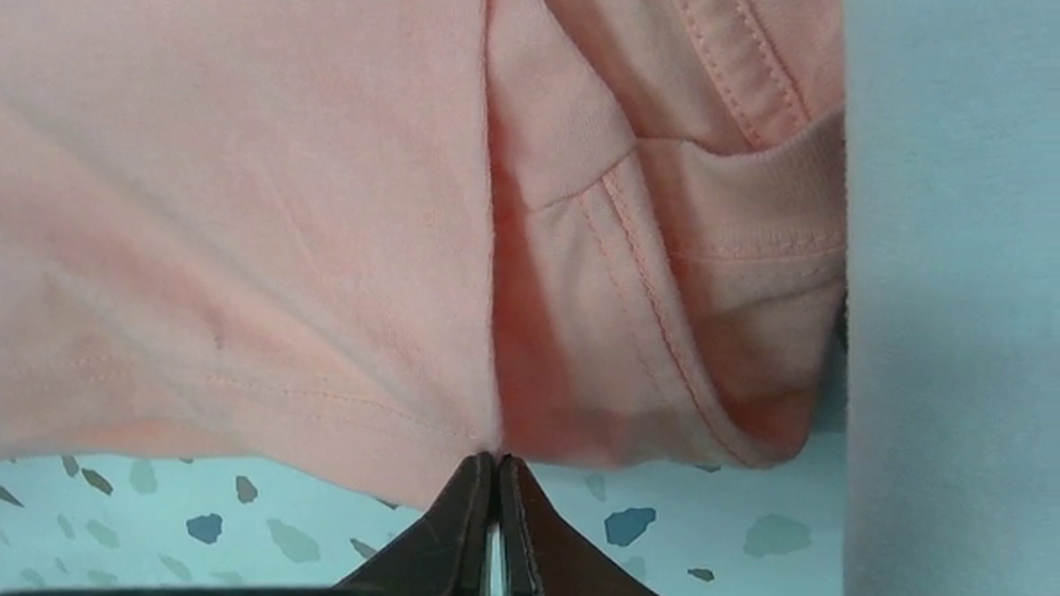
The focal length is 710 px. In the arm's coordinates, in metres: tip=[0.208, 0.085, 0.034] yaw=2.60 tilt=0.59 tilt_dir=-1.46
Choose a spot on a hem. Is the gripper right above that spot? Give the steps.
Hem: pixel (237, 412)
Where the gripper would land: (510, 452)
Offset right in the picture ≈ -0.074 m
Offset up in the picture ≈ -0.003 m
Picture right, in the arm's axes = (cos(yaw), sin(yaw)) = (cos(2.60), sin(2.60)) = (-0.857, 0.516)
Picture up, in the arm's axes = (-sin(yaw), cos(yaw)) = (-0.516, -0.857)
Move = offset right × picture right + offset up × picture up = -0.074 × (-0.857, 0.516) + (-0.003) × (-0.516, -0.857) = (0.065, -0.036) m
New position = tip + move = (0.208, 0.085) + (0.065, -0.036) = (0.273, 0.049) m
Length of the move = √(0.065² + (-0.036)²) = 0.074 m
Lined up (within 0.02 m)? 0.074 ≥ 0.02, so no
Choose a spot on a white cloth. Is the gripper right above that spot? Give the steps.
White cloth: pixel (953, 269)
Where the gripper would land: (510, 452)
Offset right in the picture ≈ 0.069 m
Offset up in the picture ≈ 0.057 m
Picture right, in the arm's axes = (cos(yaw), sin(yaw)) = (cos(2.60), sin(2.60)) = (-0.857, 0.516)
Picture up, in the arm's axes = (-sin(yaw), cos(yaw)) = (-0.516, -0.857)
Move = offset right × picture right + offset up × picture up = 0.069 × (-0.857, 0.516) + 0.057 × (-0.516, -0.857) = (-0.089, -0.013) m
New position = tip + move = (0.208, 0.085) + (-0.089, -0.013) = (0.119, 0.072) m
Length of the move = √((-0.089)² + (-0.013)²) = 0.090 m
Lined up (within 0.02 m)? 0.090 ≥ 0.02, so no
